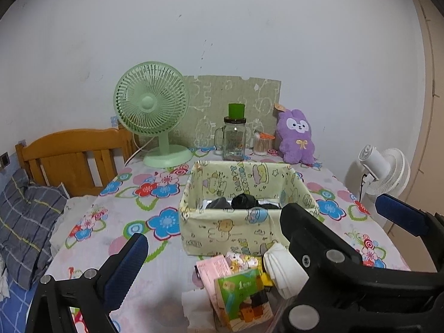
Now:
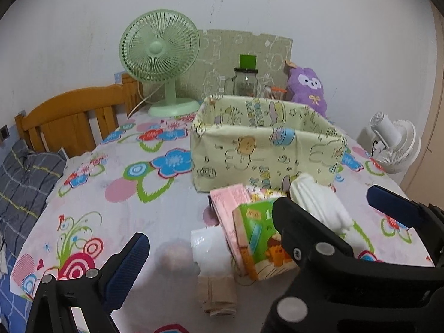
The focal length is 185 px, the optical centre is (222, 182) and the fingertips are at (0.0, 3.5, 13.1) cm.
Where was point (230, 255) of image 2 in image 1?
[212, 311]
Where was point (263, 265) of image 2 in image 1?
[236, 322]
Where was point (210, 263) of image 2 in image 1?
[196, 317]
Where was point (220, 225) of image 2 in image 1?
[205, 289]
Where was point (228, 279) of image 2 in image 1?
[210, 330]
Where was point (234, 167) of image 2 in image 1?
[216, 240]
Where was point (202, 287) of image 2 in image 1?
out of view
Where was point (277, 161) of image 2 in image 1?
[254, 234]
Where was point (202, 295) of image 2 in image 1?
out of view
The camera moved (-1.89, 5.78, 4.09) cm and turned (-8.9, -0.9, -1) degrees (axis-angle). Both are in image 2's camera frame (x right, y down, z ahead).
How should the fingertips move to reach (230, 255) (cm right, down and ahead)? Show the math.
Same point in image 1: (212, 311)
Lens distortion: too large to triangulate
Depth by eye ~ 16.9 cm
Right of the camera ~ 0.8 cm
Down from the camera ~ 7.1 cm
From the fingertips = (right, down, depth) - fingertips = (0.8, 7.1, 16.9) - (0.0, 3.5, 13.1) = (0.8, 3.6, 3.8) cm
Between the fingers? no
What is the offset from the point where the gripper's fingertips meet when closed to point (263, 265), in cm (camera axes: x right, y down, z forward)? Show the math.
Same point in image 1: (236, 322)
Lens distortion: significant, but it mostly cancels in the depth
Without the rotation = (236, 322) rotated by (8.9, 0.9, 1) degrees = (235, 282)
Parallax in x = 235 - 263 = -28 px
Pixels from centre = 235 - 222 = 13 px
Depth = (focal length * move right - pixels from centre * move ahead) / parallax = (185 * (-1.89) - 13 * 4.09) / (-28) = (-349.65 - 53.17) / (-28) = -402.82 / (-28) = 14.4 cm
Right of the camera ~ 3.5 cm
Down from the camera ~ 7.1 cm
From the fingertips = (right, down, depth) - fingertips = (3.5, 7.1, 14.4) - (0.0, 3.5, 13.1) = (3.5, 3.6, 1.3) cm
Between the fingers? no
